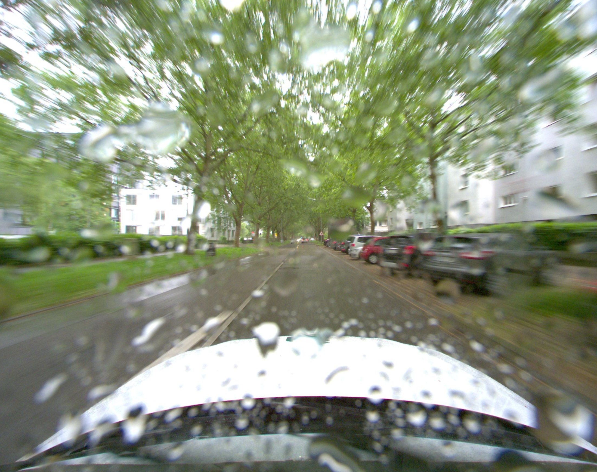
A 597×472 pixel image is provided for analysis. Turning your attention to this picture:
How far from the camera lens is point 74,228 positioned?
158ft

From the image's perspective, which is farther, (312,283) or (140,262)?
(140,262)

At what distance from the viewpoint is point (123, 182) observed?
24.4 meters

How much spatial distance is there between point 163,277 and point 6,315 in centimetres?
555

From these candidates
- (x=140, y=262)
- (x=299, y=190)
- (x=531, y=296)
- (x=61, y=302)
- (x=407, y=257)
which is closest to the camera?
(x=531, y=296)

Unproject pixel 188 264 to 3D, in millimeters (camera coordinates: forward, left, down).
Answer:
(15751, 6504, 1660)

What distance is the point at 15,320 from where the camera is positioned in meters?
5.78

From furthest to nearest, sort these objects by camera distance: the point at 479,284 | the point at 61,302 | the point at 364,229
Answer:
the point at 364,229 → the point at 61,302 → the point at 479,284

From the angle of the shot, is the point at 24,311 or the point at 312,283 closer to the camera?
the point at 24,311

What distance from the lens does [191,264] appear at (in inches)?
621

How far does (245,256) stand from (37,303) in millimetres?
17447

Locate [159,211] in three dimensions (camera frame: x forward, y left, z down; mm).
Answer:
(57605, 29936, -5189)

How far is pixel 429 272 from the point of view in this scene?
712 centimetres

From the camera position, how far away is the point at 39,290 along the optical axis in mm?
8043

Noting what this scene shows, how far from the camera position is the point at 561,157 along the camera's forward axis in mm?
16639

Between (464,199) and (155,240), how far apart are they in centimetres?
3086

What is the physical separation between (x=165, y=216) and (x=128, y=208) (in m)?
8.30

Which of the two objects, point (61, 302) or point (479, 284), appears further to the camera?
point (61, 302)

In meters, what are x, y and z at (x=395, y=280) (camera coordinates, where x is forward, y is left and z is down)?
(9.26, -3.44, 1.54)

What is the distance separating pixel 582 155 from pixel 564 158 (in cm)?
109

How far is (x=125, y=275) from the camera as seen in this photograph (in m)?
10.7

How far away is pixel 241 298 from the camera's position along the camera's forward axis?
7.07 meters

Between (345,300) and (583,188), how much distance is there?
18691mm
